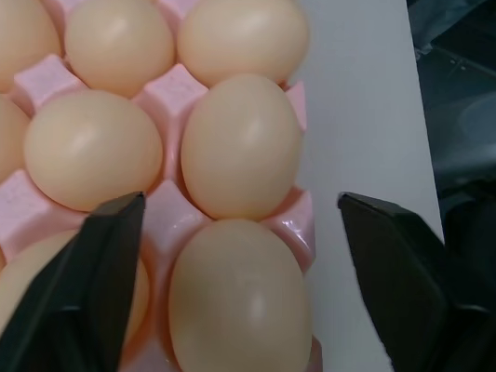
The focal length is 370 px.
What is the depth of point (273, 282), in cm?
9.1
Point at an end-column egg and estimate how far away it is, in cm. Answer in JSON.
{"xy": [240, 305], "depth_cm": 8.7}
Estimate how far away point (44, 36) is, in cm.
12.8
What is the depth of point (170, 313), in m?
0.095
